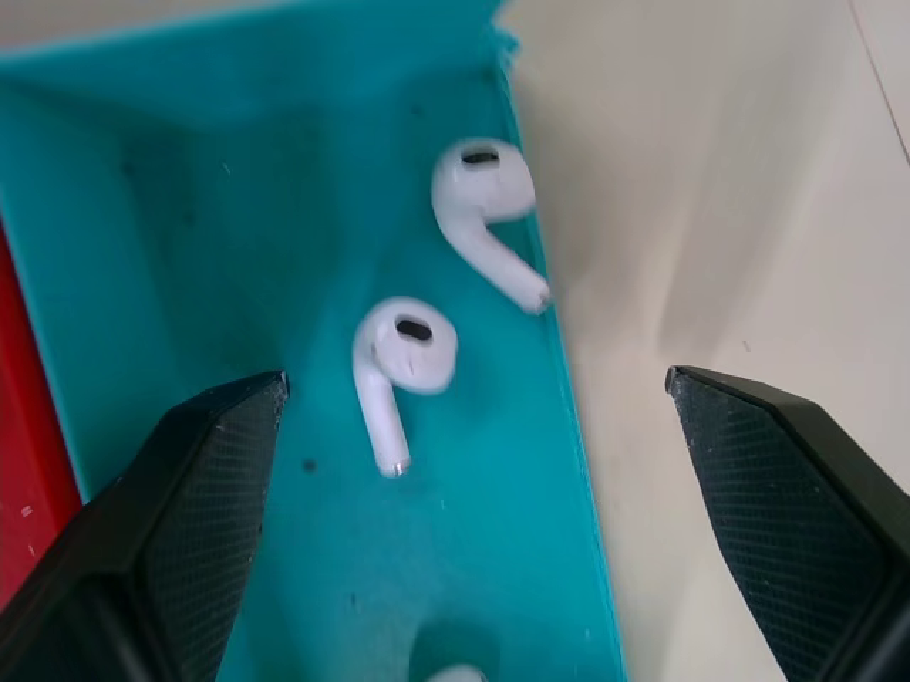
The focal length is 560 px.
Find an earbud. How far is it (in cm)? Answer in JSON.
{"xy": [405, 344], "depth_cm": 10.5}
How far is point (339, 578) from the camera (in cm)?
12.9
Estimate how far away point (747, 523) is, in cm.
7.8
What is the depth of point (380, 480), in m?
0.126
